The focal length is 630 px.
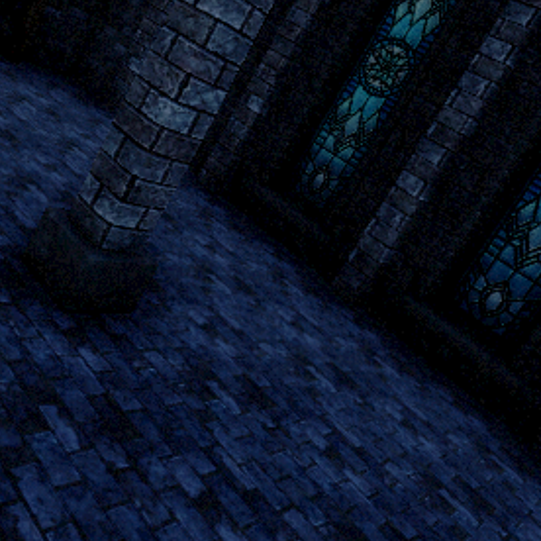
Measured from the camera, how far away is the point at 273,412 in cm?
502

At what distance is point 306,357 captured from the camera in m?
6.31

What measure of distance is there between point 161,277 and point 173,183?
1641 mm

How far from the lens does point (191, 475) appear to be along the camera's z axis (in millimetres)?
3842

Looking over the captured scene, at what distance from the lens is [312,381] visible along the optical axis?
19.4 feet

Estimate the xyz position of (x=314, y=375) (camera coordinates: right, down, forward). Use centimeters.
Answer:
(39, 94, 605)

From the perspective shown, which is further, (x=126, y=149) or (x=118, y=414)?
(x=126, y=149)

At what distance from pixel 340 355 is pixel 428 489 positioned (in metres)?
1.79

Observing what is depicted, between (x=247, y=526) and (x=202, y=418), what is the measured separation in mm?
861

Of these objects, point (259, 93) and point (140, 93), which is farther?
point (259, 93)

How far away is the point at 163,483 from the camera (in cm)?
365

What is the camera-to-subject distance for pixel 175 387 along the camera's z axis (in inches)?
179

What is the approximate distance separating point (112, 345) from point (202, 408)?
78 cm

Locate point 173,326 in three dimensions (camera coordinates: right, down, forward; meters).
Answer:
(-0.83, 0.44, 5.33)

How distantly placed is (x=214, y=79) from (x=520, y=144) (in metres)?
4.76

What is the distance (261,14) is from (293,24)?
542 cm

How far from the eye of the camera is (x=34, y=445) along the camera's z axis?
10.9 ft

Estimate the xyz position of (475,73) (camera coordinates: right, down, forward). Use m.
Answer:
(2.54, -2.49, 7.78)

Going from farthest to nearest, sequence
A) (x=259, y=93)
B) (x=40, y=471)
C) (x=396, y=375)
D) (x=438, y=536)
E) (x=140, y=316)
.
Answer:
(x=259, y=93) > (x=396, y=375) > (x=140, y=316) > (x=438, y=536) > (x=40, y=471)

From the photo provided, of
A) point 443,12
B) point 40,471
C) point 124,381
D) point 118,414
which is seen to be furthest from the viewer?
point 443,12

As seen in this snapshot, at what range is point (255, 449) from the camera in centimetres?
445

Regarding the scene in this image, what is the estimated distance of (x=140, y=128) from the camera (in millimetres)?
4294

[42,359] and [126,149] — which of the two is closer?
[42,359]
